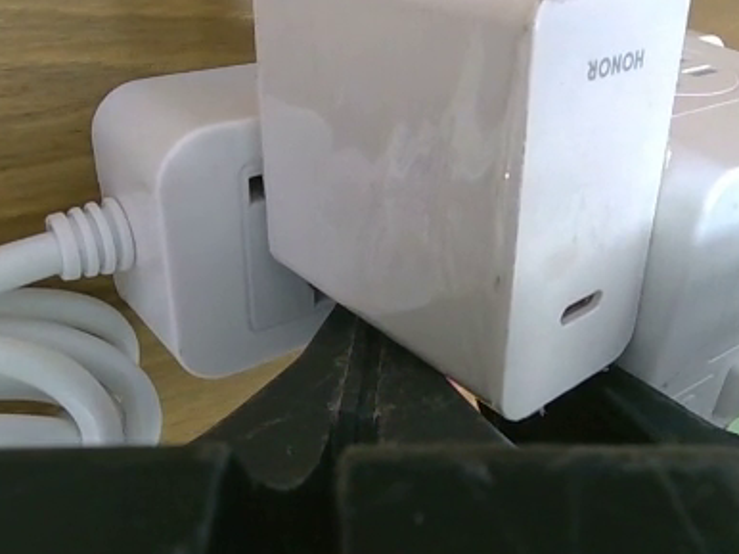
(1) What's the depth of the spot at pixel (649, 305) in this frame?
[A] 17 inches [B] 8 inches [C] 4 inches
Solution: C
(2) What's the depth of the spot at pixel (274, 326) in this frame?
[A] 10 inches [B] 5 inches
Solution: B
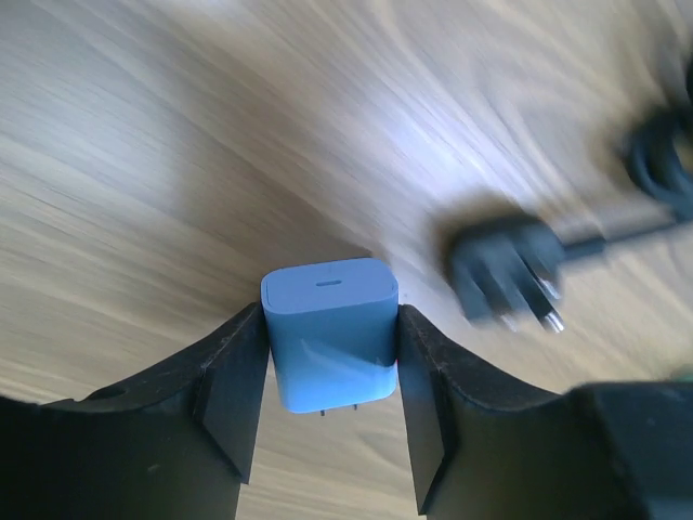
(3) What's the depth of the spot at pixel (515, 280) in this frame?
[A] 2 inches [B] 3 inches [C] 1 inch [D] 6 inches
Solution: D
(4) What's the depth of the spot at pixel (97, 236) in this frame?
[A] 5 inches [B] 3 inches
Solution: A
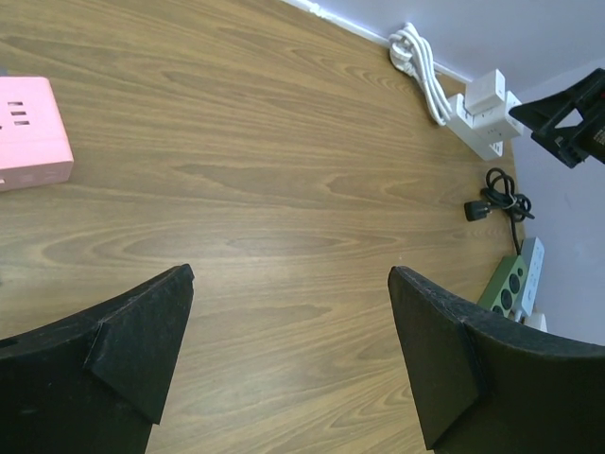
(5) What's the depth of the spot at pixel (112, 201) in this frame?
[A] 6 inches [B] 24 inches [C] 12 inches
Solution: C
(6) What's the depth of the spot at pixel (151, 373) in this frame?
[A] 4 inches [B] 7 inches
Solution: A
